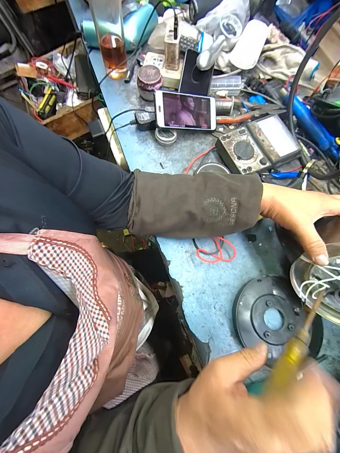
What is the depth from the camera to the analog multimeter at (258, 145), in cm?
42.2
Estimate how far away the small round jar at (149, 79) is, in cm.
45.7
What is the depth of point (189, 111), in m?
0.424
